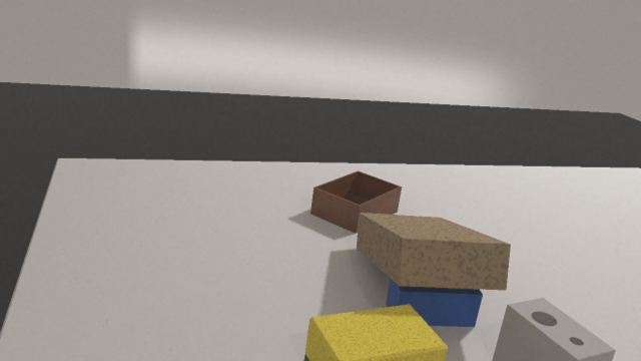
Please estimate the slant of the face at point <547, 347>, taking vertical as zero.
0°.
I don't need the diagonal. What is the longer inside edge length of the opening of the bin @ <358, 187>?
88 mm.
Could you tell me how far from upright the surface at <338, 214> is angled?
0°.
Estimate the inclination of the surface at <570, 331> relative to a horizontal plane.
0°.
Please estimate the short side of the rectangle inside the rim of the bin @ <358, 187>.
61 mm.
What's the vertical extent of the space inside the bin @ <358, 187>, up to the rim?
32 mm.
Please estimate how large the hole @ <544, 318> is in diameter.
19 mm.
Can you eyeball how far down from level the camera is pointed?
21°.
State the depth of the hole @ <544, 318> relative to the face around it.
9 mm.
